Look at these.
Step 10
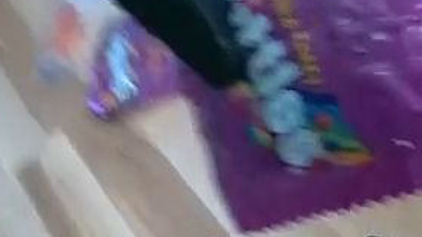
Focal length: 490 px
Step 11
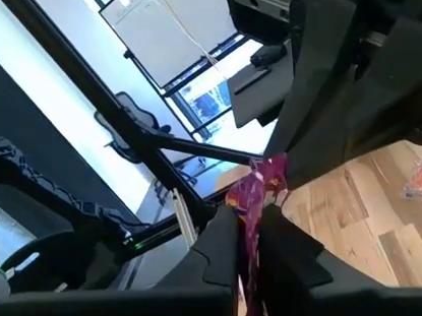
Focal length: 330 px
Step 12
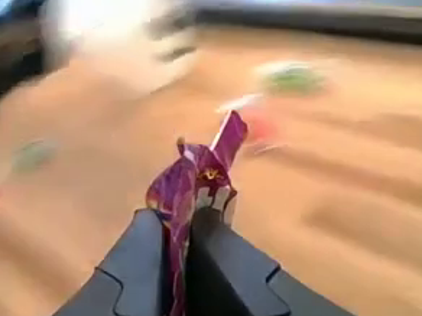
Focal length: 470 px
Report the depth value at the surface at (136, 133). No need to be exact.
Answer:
Somewhere near 20 inches.
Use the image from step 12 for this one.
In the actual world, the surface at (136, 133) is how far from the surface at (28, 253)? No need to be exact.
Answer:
About 7 inches.
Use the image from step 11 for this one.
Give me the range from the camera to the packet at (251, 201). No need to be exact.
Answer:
4 inches, roughly.
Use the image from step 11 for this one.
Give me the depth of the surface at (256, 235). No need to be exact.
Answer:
4 inches from the camera.
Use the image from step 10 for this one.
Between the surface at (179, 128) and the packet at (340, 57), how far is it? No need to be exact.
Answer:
Roughly 8 inches in a straight line.
